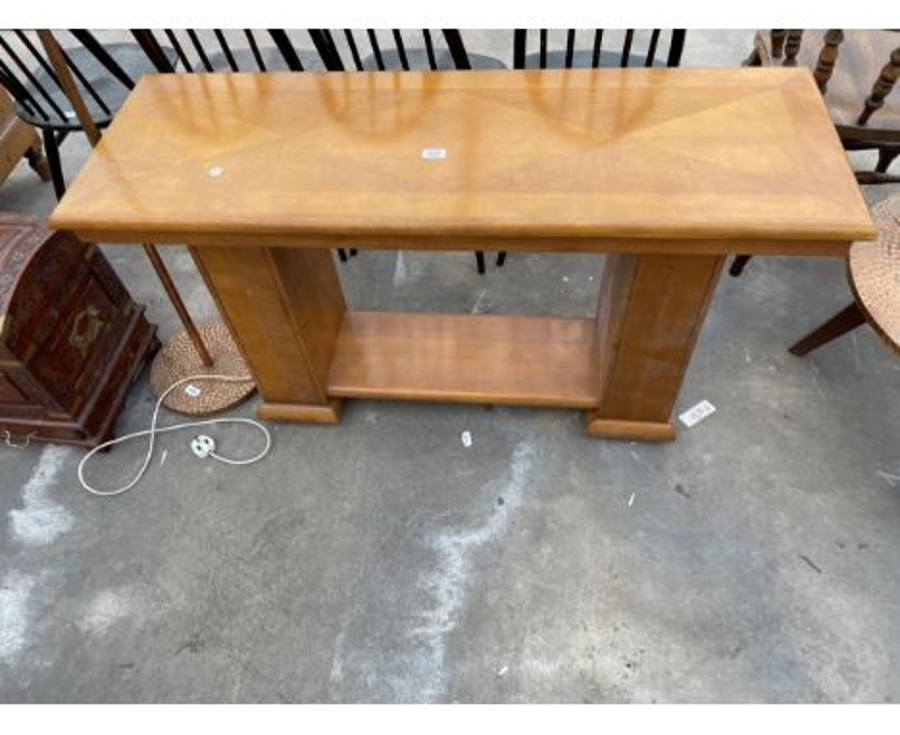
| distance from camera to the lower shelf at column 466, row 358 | 1.9m |
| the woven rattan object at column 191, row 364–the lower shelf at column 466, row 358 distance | 0.7m |
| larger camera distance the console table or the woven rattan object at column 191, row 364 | the woven rattan object |
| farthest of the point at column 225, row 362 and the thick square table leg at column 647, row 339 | the point at column 225, row 362 |
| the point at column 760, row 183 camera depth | 1.3m |
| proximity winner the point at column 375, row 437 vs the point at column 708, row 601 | the point at column 708, row 601 |
